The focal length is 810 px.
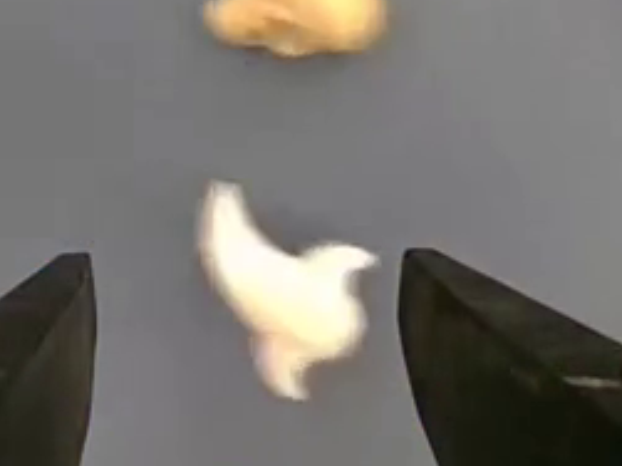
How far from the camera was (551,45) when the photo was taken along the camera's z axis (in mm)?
138

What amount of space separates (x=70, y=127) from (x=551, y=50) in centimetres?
8.0

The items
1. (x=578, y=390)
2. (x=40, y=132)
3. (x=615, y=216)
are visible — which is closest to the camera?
(x=578, y=390)

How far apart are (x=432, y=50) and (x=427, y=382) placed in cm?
5.8

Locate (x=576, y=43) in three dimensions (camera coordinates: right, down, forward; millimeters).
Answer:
(42, -31, 138)

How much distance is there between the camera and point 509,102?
139mm

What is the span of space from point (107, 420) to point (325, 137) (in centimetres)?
6.2

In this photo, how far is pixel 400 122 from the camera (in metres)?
0.136

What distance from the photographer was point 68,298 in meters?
0.086

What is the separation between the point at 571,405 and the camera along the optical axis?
75 mm

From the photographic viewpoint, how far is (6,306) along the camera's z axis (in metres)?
0.083

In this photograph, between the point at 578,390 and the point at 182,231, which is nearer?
the point at 578,390

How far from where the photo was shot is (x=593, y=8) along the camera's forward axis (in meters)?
0.137

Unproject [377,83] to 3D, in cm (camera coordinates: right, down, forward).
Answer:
(1.0, -2.5, 13.4)

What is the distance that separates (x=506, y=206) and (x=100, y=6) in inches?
2.97

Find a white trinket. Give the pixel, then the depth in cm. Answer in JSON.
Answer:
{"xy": [286, 298], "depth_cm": 13.4}

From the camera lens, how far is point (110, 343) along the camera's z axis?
0.138 metres

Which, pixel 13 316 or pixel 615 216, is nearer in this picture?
pixel 13 316

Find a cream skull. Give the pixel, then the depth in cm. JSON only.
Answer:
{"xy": [298, 6], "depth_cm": 11.8}
